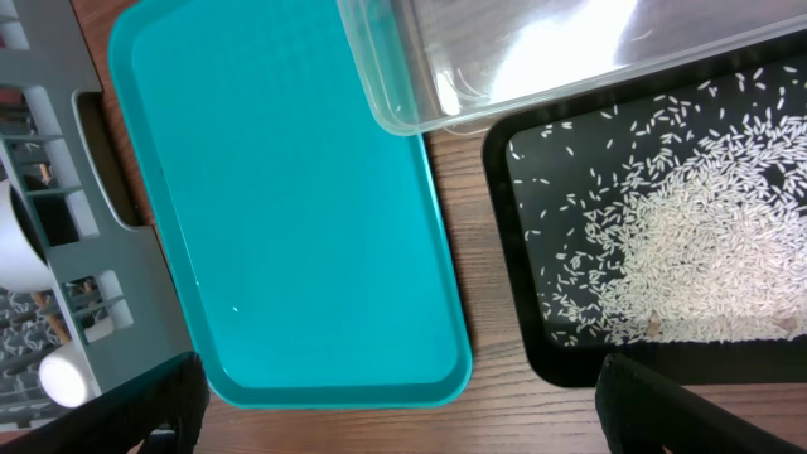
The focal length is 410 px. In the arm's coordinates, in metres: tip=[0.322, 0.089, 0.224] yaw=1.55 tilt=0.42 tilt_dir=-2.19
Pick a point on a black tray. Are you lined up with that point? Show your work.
Black tray: at (760, 361)
Going straight down, the gripper lands at: (506, 216)
Gap right in the image ≈ 0.161 m
Gap up in the image ≈ -0.081 m
Image right, in the arm's axes = (cos(yaw), sin(yaw)) = (cos(1.55), sin(1.55)) = (0.021, 1.000)
Image up, in the arm's axes = (-sin(yaw), cos(yaw)) = (-1.000, 0.021)
Move = gap right × image right + gap up × image up = 0.161 × (0.021, 1.000) + (-0.081) × (-1.000, 0.021) = (0.084, 0.159) m
Target = tip + move = (0.322, 0.089) + (0.084, 0.159) = (0.406, 0.248) m
Length of the move = √(0.084² + 0.159²) = 0.180 m
Lined up (within 0.02 m)? 0.180 ≥ 0.02, so no
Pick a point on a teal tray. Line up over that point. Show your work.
Teal tray: at (293, 196)
Going straight down, the gripper lands at: (506, 216)
Gap right in the image ≈ -0.190 m
Gap up in the image ≈ 0.006 m
Image right, in the arm's axes = (cos(yaw), sin(yaw)) = (cos(1.55), sin(1.55)) = (0.021, 1.000)
Image up, in the arm's axes = (-sin(yaw), cos(yaw)) = (-1.000, 0.021)
Move = gap right × image right + gap up × image up = -0.190 × (0.021, 1.000) + 0.006 × (-1.000, 0.021) = (-0.010, -0.190) m
Target = tip + move = (0.322, 0.089) + (-0.010, -0.190) = (0.312, -0.101) m
Length of the move = √((-0.010)² + (-0.190)²) = 0.190 m
Already lined up (within 0.02 m)? 0.190 ≥ 0.02, so no
